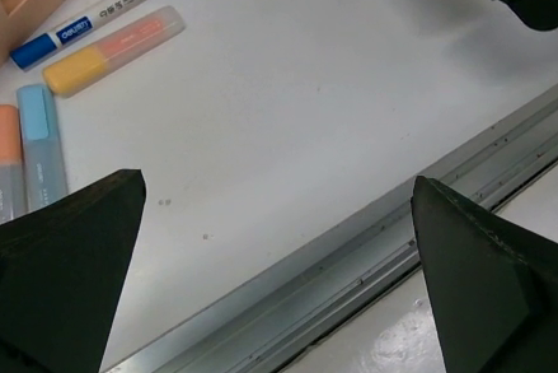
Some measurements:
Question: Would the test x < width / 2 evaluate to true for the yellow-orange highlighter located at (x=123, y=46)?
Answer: Yes

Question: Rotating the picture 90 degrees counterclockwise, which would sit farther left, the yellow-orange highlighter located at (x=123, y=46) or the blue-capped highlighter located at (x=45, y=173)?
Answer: The yellow-orange highlighter

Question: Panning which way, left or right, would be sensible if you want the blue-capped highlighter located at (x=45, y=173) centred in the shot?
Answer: Left

